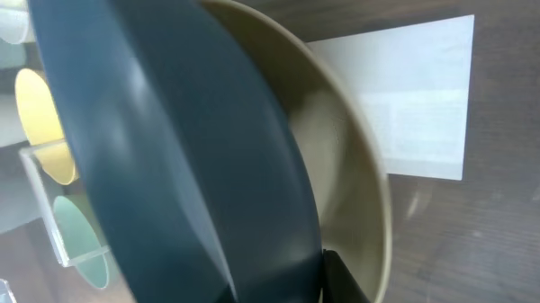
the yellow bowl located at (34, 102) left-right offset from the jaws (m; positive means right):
-0.285
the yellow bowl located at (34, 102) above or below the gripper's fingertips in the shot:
above
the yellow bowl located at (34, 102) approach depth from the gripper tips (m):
0.250
